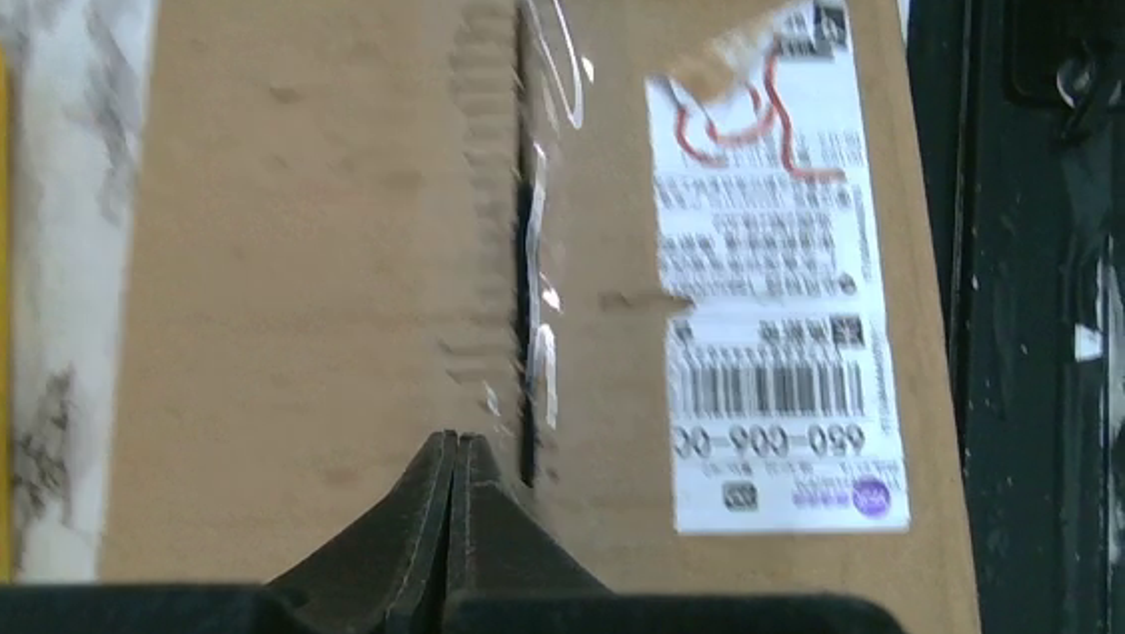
Operator: 0.023 meters: is the white label wider than that? (yes/no)
Robot: yes
Operator: I want to know how far the white label is from the camera. Report lengths in metres. No need to be exact. Number only.
Robot: 0.18
Operator: What length does the white label have? Report lengths in metres. No need to be exact. Number only.
Robot: 0.12
